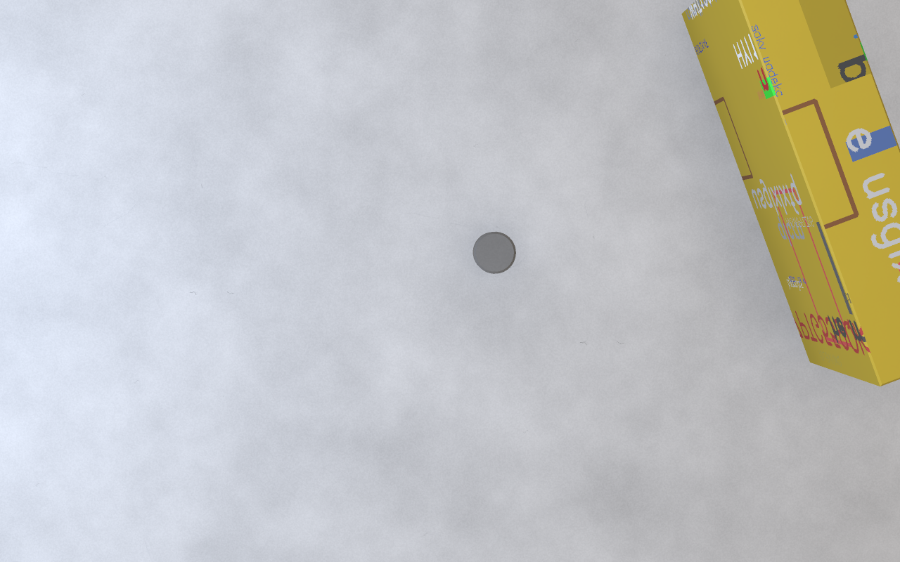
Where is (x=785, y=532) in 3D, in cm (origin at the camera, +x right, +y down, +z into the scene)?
(16.1, 12.1, 59.1)

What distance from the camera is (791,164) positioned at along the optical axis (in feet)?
1.634

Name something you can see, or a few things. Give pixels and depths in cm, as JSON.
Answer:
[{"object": "cylinder", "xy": [494, 252], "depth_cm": 56.1}]

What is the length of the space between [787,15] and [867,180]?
7.2 centimetres

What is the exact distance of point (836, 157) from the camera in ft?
1.598

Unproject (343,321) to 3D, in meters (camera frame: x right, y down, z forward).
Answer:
(-0.051, 0.019, 0.588)

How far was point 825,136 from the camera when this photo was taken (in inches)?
19.17

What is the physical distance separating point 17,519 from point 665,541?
310mm

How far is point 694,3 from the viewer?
21.77 inches

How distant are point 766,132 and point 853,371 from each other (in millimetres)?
107

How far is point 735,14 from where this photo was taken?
0.497 m

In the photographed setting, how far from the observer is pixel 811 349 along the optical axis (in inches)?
22.64

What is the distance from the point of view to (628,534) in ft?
1.940

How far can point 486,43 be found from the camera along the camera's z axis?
1.914 feet

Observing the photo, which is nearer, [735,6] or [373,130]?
[735,6]

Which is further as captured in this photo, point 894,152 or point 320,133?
point 320,133

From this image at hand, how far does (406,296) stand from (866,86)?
0.227 m

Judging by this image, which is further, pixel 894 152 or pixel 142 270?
pixel 142 270
